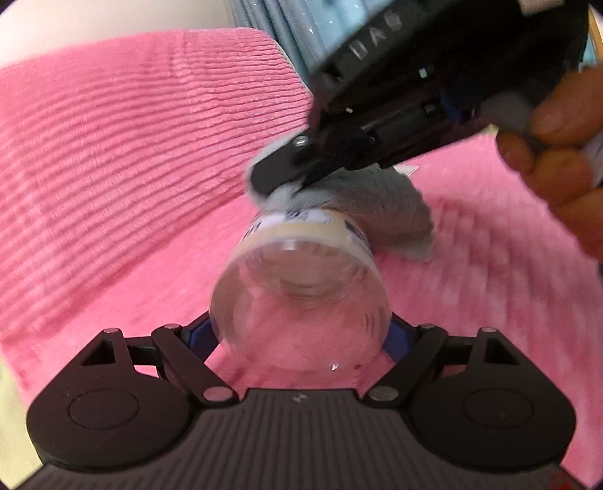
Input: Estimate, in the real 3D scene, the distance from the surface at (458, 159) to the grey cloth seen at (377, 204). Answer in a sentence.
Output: The surface at (458, 159) and the grey cloth seen at (377, 204) are 30.5 centimetres apart.
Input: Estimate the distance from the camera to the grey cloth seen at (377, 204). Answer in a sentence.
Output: The photo places the grey cloth seen at (377, 204) at a depth of 15.5 centimetres.
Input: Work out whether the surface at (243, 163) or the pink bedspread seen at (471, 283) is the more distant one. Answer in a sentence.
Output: Seen from the camera, of the surface at (243, 163) and the pink bedspread seen at (471, 283) the further one is the surface at (243, 163).
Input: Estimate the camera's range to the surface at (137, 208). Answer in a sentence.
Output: Along the camera's viewing axis, the surface at (137, 208) is 36.1 centimetres out.
